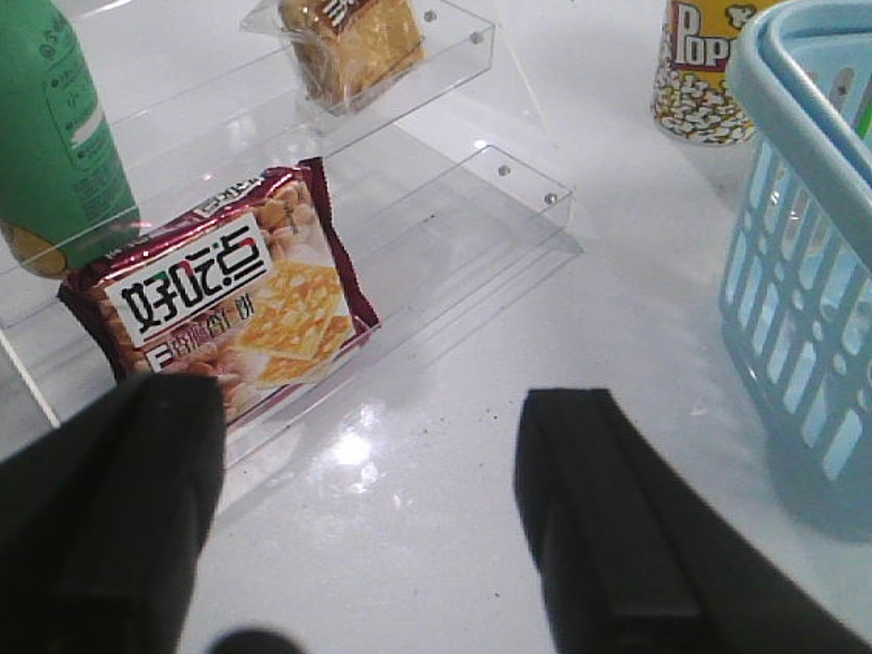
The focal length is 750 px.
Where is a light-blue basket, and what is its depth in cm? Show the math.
Position in the image: (811, 309)
Edge pixels: (795, 0), (795, 491)
Apparent size = 491 - 0 = 491 px
Actual size ≈ 24.5 cm
Distance = focal length · actual size / apparent size = 750 · 24.5 / 491 = 37.4 cm
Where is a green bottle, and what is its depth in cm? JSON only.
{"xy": [10, 93], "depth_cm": 31.2}
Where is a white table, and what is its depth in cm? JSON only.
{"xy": [409, 494], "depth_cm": 40.0}
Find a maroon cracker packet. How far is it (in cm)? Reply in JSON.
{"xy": [232, 300], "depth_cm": 38.2}
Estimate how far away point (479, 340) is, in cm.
47.1
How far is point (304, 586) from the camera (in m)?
0.369
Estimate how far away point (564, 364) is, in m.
0.454
